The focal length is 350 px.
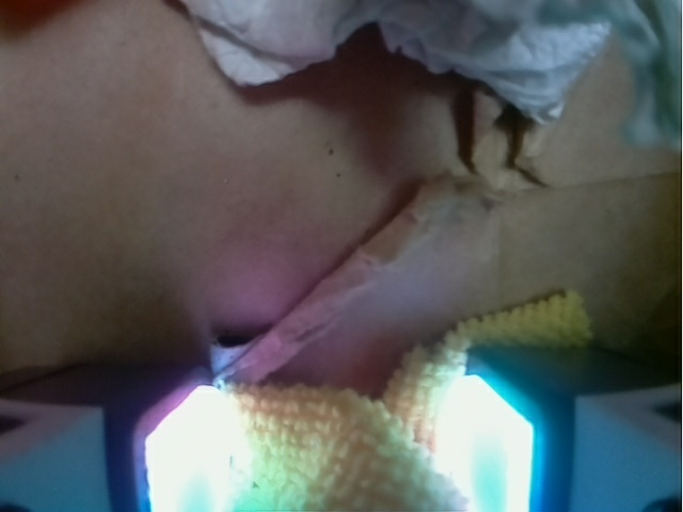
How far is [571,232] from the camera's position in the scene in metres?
0.060

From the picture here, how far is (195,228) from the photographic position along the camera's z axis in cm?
5.9

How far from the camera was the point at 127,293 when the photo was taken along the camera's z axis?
0.060m

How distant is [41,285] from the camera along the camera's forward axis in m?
0.058

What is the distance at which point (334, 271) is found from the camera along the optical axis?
6.2cm

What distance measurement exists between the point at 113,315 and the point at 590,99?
0.292 feet

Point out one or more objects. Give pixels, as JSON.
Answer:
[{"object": "yellow cloth", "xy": [342, 453]}]

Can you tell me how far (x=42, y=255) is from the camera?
57mm

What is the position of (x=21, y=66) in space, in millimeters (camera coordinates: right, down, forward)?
(-48, -31, 49)

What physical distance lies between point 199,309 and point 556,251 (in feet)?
0.213

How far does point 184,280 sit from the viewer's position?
61 mm

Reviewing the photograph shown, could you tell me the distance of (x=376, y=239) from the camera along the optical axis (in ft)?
0.197

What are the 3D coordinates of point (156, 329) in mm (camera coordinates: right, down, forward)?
(-30, 12, 62)

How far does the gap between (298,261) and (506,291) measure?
0.126 feet
